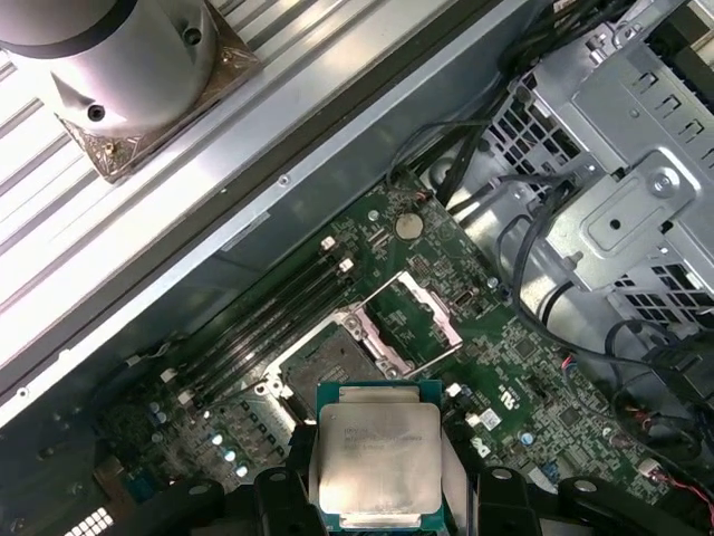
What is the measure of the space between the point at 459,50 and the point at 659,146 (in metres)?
0.146

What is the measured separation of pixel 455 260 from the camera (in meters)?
0.329

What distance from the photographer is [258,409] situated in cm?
32.2

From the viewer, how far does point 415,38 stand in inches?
7.30

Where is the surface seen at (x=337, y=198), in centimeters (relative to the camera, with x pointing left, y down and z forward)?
(1.1, -5.0, 29.8)

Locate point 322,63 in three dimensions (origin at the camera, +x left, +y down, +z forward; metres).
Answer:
(0.026, -0.173, 0.363)

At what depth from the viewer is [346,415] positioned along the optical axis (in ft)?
0.510

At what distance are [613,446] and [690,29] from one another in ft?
0.897

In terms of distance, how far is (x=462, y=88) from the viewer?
283 millimetres

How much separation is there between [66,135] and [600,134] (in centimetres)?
40.1

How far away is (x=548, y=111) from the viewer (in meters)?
0.255

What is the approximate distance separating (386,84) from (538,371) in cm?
23.6

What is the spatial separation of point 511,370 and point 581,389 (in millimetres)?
53

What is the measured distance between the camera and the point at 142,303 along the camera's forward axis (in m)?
0.181

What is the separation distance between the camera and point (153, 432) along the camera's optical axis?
0.324 metres

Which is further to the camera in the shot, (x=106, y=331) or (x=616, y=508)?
(x=106, y=331)

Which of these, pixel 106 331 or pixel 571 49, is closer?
pixel 106 331

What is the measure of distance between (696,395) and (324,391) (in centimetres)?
22.7

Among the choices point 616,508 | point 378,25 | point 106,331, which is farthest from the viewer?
point 378,25

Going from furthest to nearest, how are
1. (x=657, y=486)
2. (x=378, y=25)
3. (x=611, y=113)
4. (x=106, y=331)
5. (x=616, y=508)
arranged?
(x=378, y=25) → (x=657, y=486) → (x=611, y=113) → (x=106, y=331) → (x=616, y=508)

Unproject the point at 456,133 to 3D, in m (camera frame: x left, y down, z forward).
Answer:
(-0.081, -0.110, 0.349)

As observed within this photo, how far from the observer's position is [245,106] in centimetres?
36.3

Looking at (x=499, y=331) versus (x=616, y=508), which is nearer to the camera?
(x=616, y=508)
